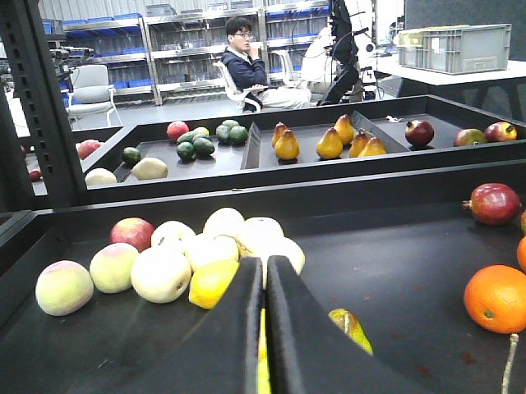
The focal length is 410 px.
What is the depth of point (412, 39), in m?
2.47
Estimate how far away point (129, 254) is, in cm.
65.2
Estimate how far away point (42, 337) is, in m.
0.56
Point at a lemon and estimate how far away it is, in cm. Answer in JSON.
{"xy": [210, 281], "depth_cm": 56.1}
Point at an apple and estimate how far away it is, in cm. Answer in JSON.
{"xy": [419, 131], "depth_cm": 116.5}
